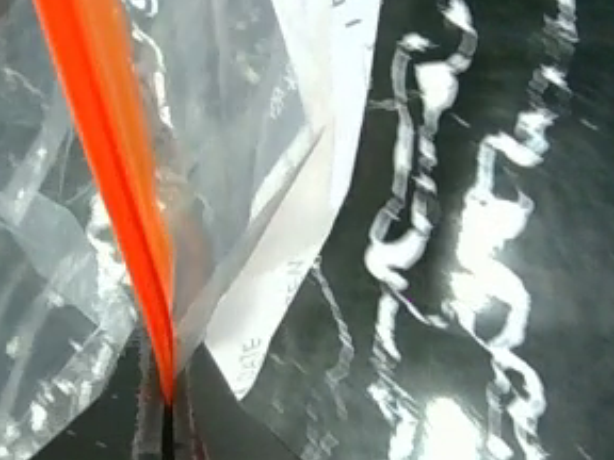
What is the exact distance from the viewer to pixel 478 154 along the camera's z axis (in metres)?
0.36

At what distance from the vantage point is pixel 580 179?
35.8 cm

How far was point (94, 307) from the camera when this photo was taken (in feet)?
1.28

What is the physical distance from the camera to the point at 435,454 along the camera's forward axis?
372 mm

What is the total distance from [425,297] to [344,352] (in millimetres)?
43

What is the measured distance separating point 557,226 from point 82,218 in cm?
21.0

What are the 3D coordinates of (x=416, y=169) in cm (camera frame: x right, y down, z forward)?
(4.5, -2.6, 36.6)

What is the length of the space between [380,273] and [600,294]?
0.288 feet

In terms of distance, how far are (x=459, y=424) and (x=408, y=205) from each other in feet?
0.32

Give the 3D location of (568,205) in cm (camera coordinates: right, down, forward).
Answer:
(10.4, -1.0, 35.9)

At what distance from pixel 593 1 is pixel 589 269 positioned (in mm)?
108

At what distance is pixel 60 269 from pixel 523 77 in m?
0.22

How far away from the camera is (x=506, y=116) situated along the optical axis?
36.1cm

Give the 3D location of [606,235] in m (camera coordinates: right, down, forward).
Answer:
(0.119, 0.002, 0.358)

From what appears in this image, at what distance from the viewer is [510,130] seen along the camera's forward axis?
1.183 ft

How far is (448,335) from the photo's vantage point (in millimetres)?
369

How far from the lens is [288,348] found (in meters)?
0.38

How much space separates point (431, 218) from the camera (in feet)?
1.20
